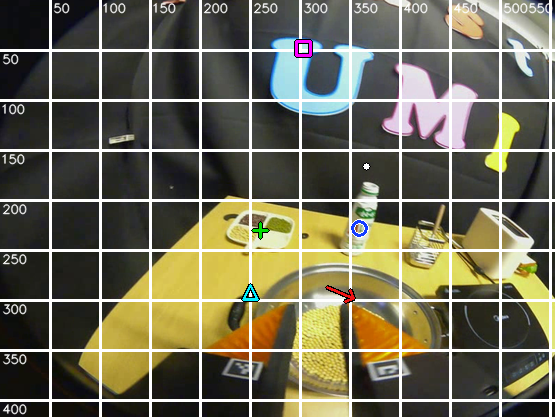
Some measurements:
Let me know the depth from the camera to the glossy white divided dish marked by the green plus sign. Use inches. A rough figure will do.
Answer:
22 inches
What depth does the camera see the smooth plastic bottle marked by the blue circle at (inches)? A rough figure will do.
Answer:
19 inches
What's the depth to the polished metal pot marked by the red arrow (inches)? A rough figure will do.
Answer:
14 inches
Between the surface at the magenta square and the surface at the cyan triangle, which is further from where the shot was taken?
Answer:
the surface at the magenta square
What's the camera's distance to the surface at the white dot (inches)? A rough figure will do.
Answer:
28 inches
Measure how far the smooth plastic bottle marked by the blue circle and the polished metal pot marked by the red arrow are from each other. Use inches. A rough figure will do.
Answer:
8 inches
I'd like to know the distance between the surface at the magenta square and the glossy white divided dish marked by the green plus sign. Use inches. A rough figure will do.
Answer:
26 inches
